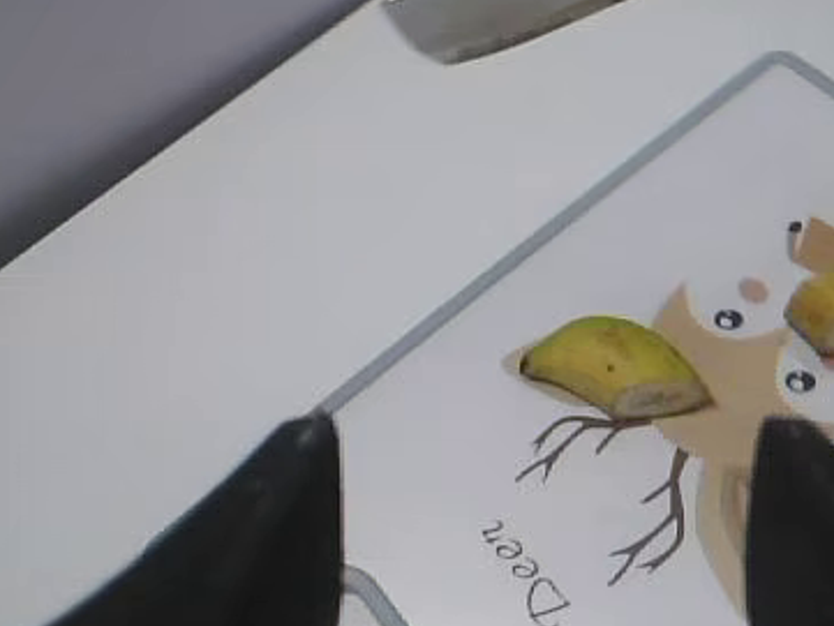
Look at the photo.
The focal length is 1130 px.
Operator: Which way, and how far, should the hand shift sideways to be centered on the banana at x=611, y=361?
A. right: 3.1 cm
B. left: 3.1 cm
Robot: A
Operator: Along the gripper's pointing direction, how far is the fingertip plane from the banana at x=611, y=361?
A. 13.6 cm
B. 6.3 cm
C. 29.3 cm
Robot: C
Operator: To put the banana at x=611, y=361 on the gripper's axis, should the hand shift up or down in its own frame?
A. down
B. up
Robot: A
